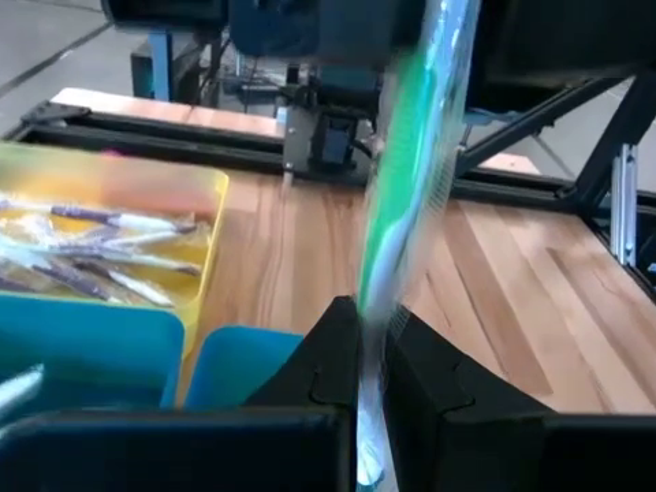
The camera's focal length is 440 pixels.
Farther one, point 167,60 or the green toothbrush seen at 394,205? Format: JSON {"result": "point 167,60"}
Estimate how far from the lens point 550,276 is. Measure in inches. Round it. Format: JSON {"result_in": 19}
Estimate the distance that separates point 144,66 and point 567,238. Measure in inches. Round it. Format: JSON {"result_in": 73}
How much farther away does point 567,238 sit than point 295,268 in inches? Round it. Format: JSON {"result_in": 5}
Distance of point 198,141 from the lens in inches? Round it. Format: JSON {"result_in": 23}
